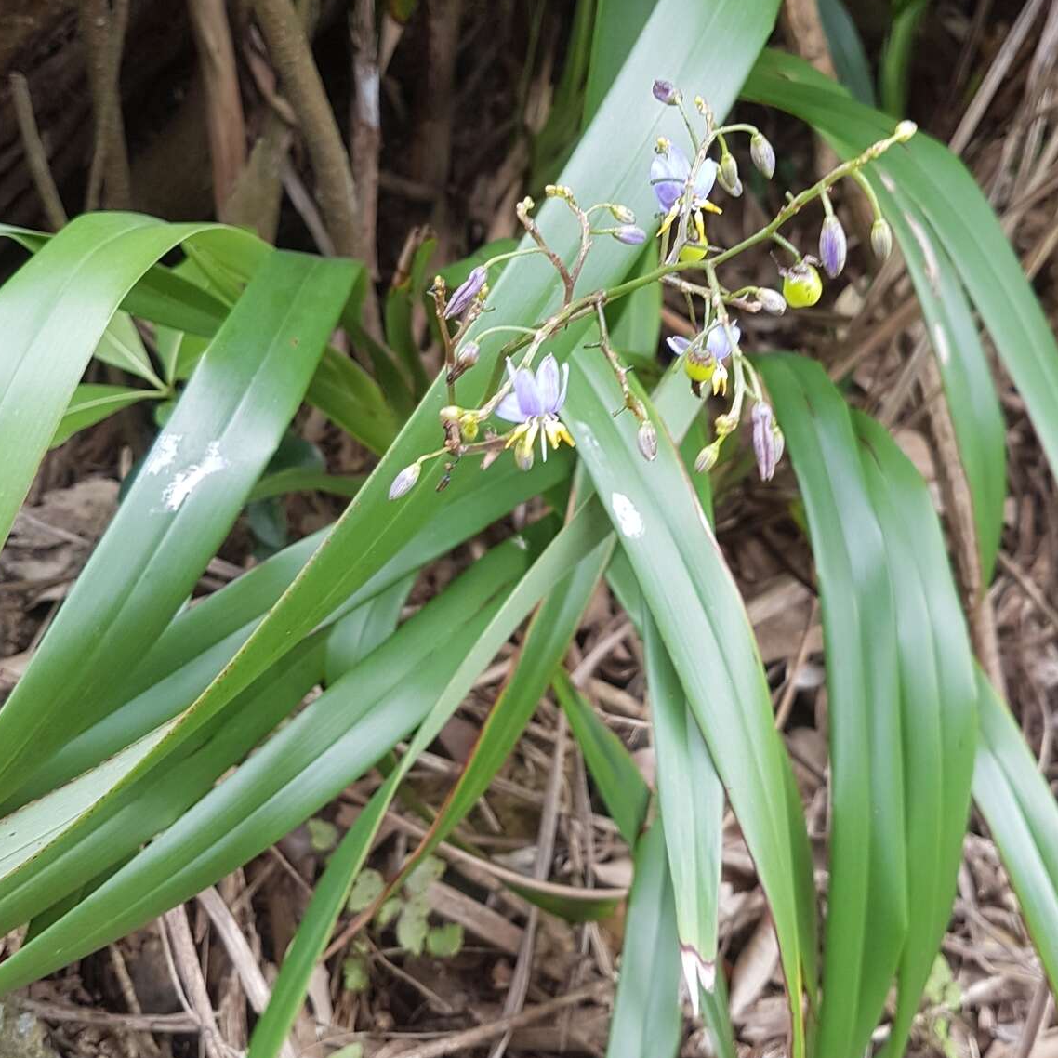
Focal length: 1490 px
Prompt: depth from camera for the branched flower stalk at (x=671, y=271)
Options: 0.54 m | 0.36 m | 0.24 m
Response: 0.24 m

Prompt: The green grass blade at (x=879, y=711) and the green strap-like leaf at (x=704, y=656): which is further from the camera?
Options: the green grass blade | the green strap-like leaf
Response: the green grass blade

